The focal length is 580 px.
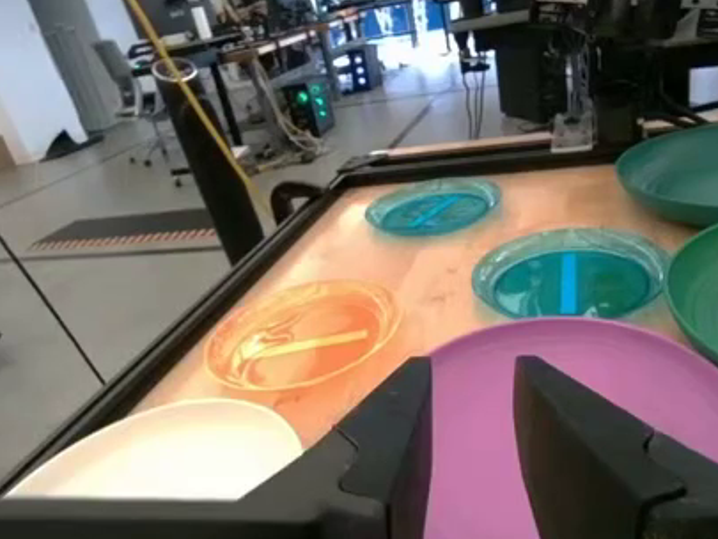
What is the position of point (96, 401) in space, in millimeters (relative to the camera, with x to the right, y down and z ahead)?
(-185, 94, 425)

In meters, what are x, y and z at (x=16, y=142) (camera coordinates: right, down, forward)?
(-3.544, -1.314, 6.416)

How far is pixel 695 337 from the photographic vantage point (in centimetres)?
29.7

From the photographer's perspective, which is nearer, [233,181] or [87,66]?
[233,181]

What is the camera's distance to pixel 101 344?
254.9 cm

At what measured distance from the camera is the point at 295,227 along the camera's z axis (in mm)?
682

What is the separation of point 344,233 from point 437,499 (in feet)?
1.352

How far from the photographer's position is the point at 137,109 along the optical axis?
5.816 meters

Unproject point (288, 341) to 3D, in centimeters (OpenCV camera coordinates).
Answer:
(-5.6, 5.9, 47.4)

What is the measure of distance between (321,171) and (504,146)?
337.0 cm

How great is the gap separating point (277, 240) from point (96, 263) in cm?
318.2

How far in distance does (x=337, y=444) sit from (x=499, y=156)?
720 millimetres

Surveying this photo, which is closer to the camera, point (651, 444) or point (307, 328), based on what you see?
point (651, 444)

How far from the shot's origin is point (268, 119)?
4.956 meters

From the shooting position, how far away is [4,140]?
6397 mm

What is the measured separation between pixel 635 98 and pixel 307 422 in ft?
1.800

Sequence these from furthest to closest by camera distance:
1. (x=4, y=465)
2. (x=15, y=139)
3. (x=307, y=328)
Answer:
(x=15, y=139)
(x=4, y=465)
(x=307, y=328)

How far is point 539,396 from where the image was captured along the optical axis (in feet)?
0.278

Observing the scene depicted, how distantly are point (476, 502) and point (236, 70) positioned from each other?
546.6 cm

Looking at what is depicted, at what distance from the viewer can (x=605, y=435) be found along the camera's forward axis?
0.070 m

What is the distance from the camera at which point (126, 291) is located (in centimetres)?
301.2

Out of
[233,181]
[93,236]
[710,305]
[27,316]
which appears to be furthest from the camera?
[93,236]

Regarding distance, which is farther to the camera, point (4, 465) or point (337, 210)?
point (4, 465)
